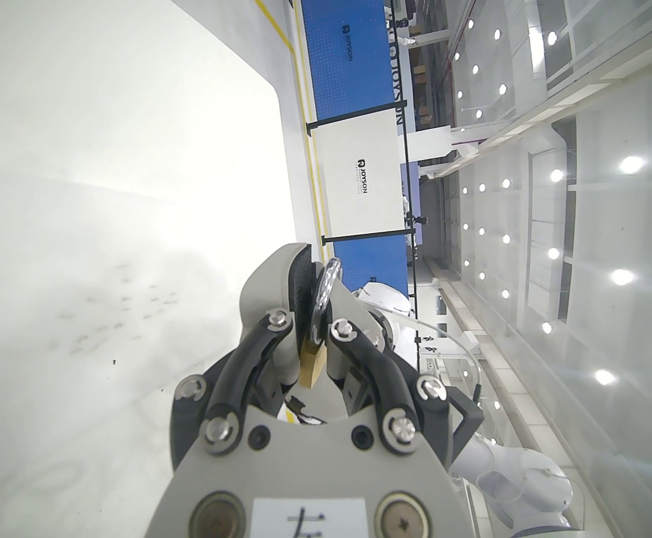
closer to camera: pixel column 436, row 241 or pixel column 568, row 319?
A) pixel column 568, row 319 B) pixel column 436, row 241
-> A) pixel column 568, row 319
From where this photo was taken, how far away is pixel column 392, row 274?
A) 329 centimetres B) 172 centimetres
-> A) 329 centimetres
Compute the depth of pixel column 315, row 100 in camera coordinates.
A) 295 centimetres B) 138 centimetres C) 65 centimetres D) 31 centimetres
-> A) 295 centimetres
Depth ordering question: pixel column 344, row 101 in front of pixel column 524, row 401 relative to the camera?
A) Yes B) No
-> A) Yes
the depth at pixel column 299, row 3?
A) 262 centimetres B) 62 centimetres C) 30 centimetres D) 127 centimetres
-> A) 262 centimetres
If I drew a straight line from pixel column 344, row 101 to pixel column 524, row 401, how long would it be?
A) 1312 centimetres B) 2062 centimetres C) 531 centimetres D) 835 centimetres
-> D) 835 centimetres
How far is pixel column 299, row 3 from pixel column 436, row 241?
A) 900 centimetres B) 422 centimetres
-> A) 900 centimetres
